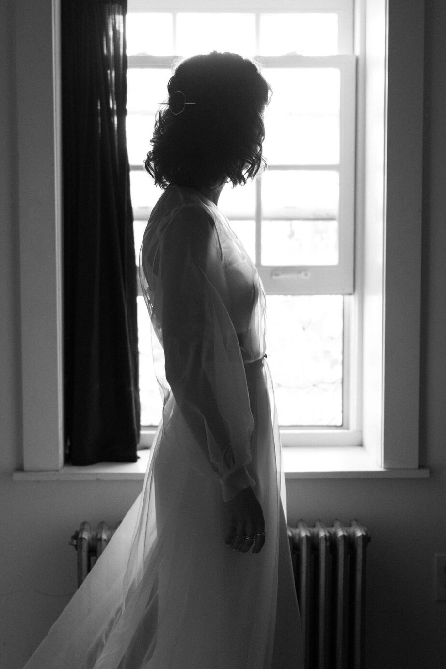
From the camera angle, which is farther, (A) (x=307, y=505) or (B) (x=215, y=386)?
(A) (x=307, y=505)

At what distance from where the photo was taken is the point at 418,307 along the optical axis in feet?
8.83

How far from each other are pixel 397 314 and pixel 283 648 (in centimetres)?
98

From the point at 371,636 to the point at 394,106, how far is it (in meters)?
1.50

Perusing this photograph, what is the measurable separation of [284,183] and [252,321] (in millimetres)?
859

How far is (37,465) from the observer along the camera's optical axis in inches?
106

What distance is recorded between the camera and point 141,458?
9.28ft

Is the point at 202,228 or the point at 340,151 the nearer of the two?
the point at 202,228

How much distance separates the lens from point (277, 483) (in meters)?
2.23

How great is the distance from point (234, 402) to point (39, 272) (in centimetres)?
87

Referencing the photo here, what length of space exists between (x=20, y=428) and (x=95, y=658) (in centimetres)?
78

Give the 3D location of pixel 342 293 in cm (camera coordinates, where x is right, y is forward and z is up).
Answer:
(36, 292, 13)

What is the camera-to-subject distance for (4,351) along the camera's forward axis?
2.68m

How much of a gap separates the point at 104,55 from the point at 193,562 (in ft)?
4.77

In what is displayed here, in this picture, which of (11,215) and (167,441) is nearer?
(167,441)

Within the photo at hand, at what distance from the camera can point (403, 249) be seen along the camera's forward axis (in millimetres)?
2673

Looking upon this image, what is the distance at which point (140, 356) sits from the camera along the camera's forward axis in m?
2.93

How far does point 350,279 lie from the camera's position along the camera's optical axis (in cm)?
291

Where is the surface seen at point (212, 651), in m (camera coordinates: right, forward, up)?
(-0.02, 2.05, -0.67)

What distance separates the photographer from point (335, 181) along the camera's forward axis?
2.91 metres

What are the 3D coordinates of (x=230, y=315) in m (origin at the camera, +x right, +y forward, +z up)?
(0.02, 2.10, 0.04)
